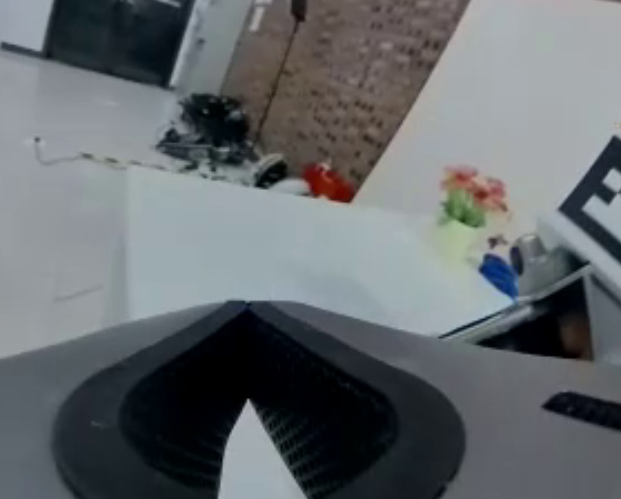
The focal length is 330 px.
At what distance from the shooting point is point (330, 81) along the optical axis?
2.313m

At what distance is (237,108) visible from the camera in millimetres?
3259

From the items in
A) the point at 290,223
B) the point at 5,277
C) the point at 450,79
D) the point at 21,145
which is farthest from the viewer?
the point at 21,145

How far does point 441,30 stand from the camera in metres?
1.588

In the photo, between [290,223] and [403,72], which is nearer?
[290,223]

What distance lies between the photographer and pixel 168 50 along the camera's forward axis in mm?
4016

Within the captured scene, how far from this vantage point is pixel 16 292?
951 mm

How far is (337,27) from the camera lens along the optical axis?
2.230 m

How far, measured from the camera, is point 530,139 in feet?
3.820

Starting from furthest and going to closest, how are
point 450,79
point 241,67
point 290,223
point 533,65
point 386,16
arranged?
1. point 241,67
2. point 386,16
3. point 450,79
4. point 533,65
5. point 290,223

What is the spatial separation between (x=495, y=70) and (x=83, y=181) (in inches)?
86.77

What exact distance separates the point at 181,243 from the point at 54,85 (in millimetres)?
3686

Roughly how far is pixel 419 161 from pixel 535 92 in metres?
0.565

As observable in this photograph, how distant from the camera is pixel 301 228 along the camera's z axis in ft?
1.874

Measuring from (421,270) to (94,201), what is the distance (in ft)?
5.397

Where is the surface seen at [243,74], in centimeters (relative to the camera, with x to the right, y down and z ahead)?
(-72.8, -198.0, 342.4)

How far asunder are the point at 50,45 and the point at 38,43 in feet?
0.557

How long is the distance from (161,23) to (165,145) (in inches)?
113.13

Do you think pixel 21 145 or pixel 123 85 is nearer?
pixel 21 145

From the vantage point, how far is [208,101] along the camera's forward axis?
3.106 meters

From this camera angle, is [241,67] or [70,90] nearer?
[70,90]

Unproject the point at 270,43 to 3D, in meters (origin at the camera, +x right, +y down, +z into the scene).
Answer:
(-0.356, -2.093, 2.990)

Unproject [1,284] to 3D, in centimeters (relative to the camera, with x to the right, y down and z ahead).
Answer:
(-106.5, 20.7, 93.1)
